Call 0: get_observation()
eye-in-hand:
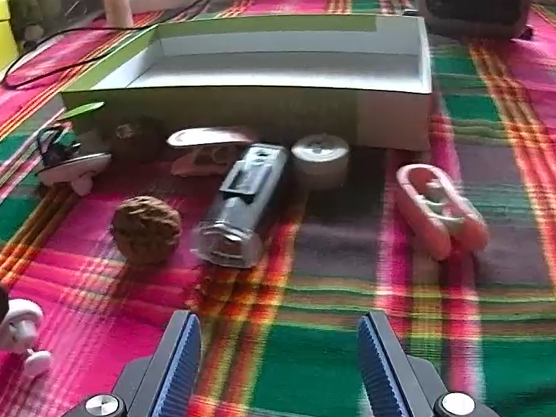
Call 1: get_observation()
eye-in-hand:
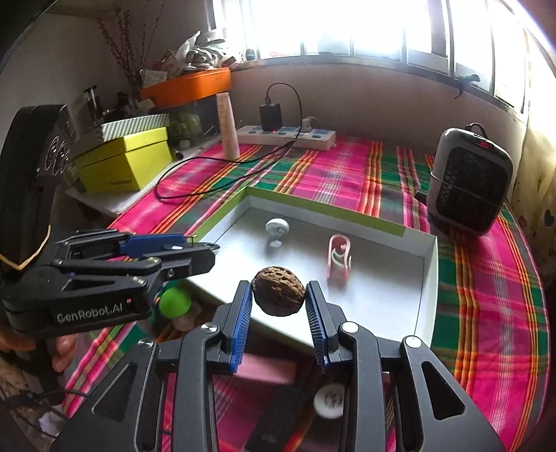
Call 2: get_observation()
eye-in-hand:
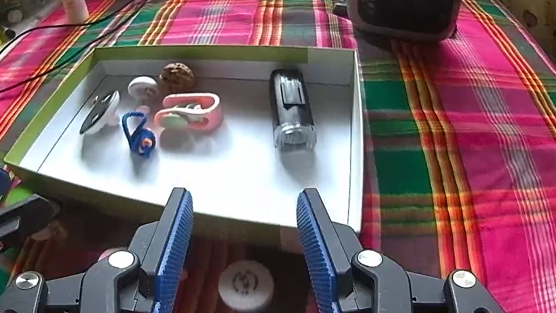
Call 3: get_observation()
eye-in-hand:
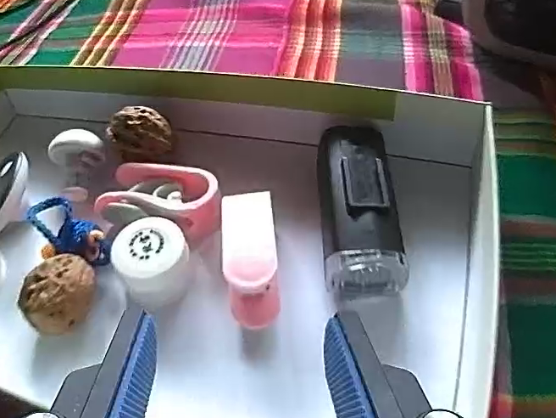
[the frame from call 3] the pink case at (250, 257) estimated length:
5cm
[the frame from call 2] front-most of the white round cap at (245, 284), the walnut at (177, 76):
The white round cap
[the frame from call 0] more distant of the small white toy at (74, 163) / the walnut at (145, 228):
The small white toy
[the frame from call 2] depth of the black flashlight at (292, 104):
21cm
